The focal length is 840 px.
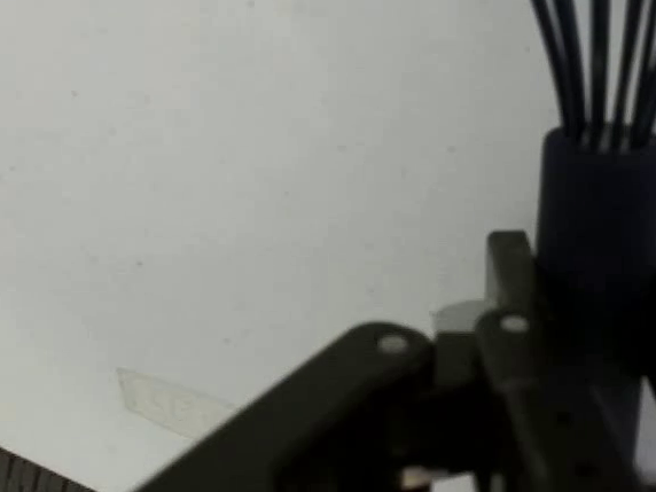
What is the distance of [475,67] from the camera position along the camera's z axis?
0.555 ft

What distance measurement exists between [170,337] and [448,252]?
0.101m

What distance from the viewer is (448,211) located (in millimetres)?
187

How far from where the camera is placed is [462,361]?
4.92 inches

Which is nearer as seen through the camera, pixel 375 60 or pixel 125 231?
pixel 375 60

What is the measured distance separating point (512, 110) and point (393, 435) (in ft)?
0.263

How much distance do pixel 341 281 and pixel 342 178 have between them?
1.12 inches

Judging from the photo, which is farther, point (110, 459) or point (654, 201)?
point (110, 459)

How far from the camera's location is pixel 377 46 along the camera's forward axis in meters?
0.179

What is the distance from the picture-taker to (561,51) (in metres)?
0.133

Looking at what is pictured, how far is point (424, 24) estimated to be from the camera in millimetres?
171

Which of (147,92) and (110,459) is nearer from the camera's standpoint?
(147,92)

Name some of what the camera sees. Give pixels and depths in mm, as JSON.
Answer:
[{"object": "whisk", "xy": [602, 196], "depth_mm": 133}]

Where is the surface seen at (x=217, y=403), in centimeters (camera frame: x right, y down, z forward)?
(-3.2, 4.6, 25.8)

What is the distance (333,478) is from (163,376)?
172mm

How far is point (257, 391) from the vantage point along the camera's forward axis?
0.247 m

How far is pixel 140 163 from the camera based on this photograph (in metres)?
0.232

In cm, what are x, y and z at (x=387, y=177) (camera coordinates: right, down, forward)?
(1.4, -1.6, 19.2)
